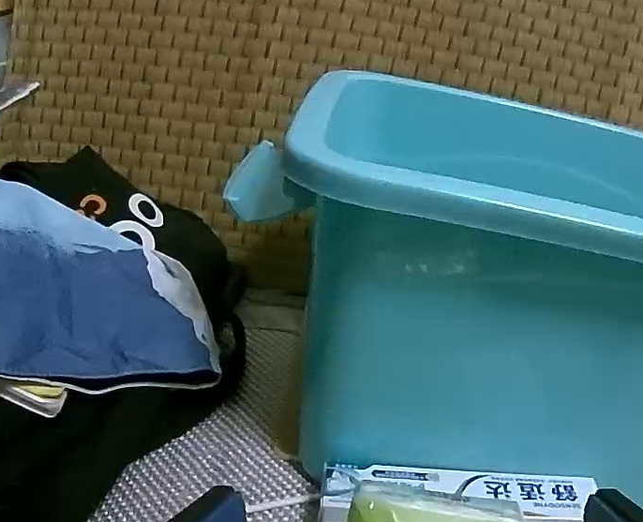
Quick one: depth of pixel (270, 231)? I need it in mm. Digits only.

489

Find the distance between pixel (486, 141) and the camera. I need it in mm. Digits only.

381

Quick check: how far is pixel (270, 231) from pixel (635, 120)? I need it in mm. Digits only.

273

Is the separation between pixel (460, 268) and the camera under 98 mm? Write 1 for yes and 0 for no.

0

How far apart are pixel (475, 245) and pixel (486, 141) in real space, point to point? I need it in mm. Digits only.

161

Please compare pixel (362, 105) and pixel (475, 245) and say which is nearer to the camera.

pixel (475, 245)

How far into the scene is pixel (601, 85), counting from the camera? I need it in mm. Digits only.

460

